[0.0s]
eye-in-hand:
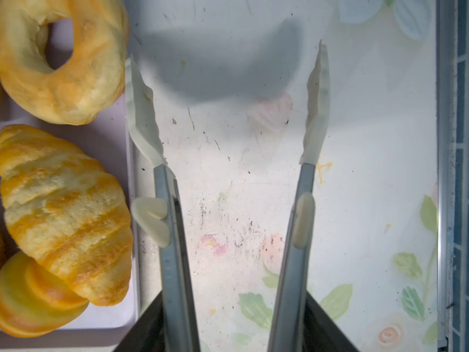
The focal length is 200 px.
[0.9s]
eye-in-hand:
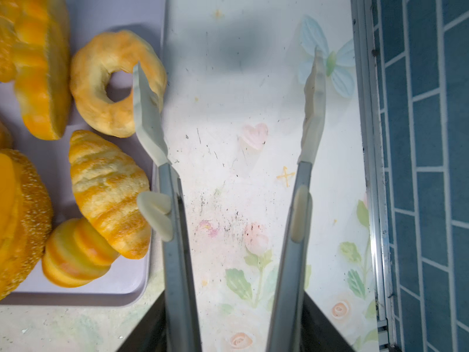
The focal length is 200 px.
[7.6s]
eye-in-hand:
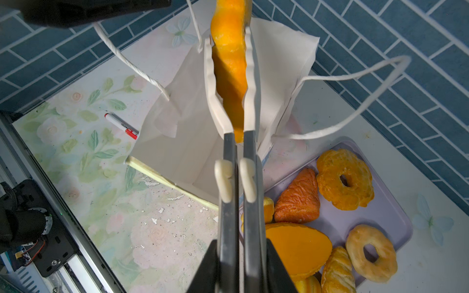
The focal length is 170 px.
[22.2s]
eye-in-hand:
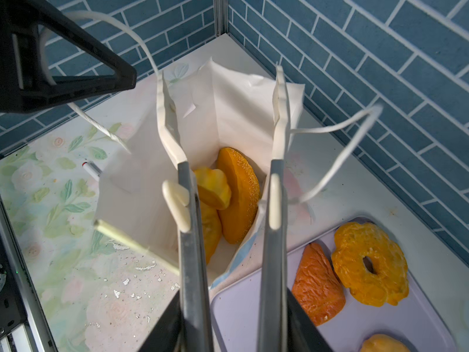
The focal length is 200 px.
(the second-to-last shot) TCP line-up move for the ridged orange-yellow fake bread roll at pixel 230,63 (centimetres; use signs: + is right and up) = [0, 9]
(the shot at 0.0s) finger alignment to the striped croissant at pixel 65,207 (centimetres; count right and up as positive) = [-10, 2]
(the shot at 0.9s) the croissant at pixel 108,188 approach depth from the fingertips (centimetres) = 11
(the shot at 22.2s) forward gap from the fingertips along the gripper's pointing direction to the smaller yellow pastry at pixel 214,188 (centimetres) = 21
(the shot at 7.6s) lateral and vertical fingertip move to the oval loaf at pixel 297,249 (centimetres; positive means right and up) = [12, -22]
